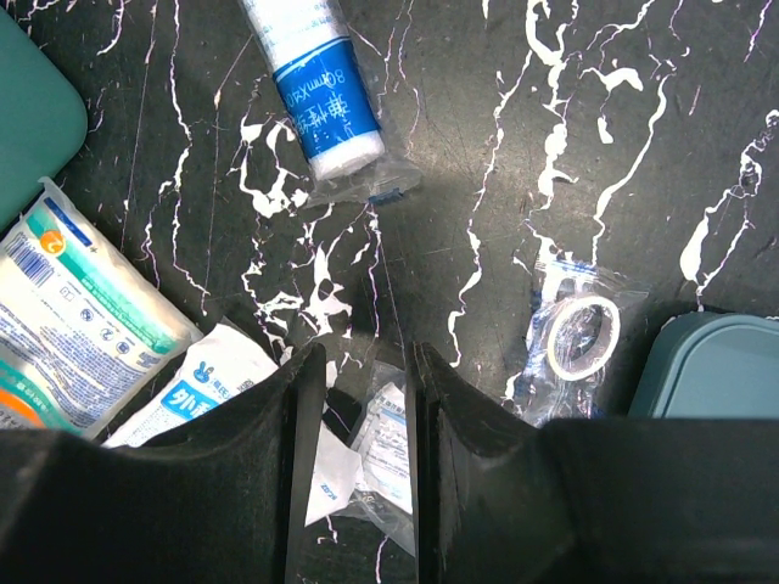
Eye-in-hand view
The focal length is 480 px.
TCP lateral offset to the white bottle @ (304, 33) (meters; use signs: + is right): -0.020
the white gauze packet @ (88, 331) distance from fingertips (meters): 0.130
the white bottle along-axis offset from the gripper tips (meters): 0.095
